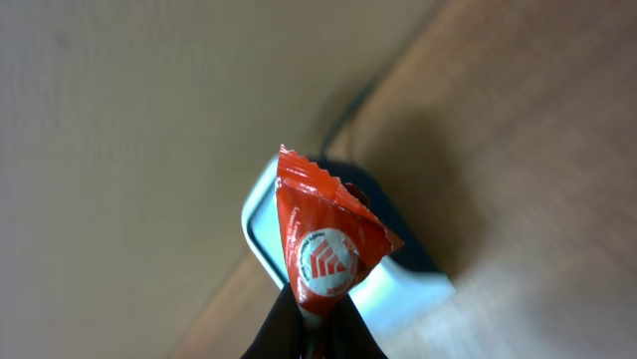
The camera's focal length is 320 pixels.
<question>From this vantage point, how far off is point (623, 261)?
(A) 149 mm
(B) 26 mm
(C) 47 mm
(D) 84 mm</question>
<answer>(A)</answer>
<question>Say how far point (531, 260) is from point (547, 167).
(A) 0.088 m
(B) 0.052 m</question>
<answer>(B)</answer>
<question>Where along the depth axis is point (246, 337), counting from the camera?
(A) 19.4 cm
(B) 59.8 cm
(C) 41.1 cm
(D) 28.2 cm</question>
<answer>(C)</answer>
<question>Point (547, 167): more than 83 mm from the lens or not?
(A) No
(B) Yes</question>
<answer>(B)</answer>
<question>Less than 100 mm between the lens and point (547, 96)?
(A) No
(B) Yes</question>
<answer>(A)</answer>
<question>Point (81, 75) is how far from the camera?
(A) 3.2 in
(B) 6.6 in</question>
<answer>(B)</answer>
